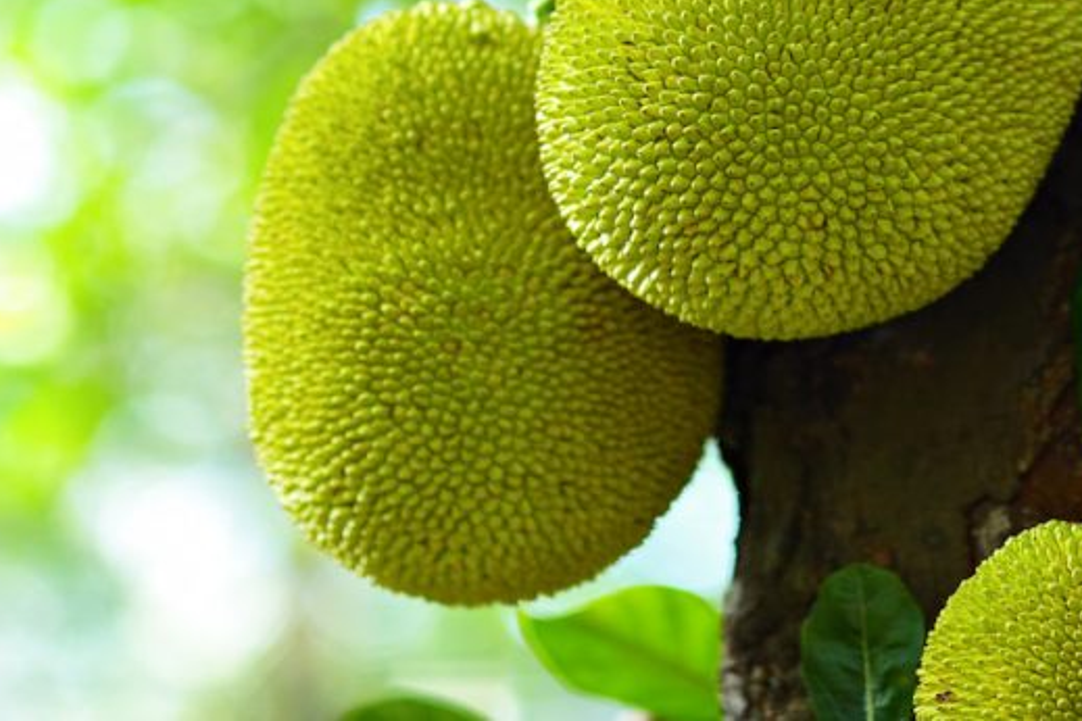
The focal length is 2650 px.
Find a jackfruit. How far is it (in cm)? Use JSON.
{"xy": [453, 330], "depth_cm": 164.6}
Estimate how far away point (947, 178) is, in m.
1.501
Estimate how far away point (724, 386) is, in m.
1.734
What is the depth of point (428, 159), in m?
1.722
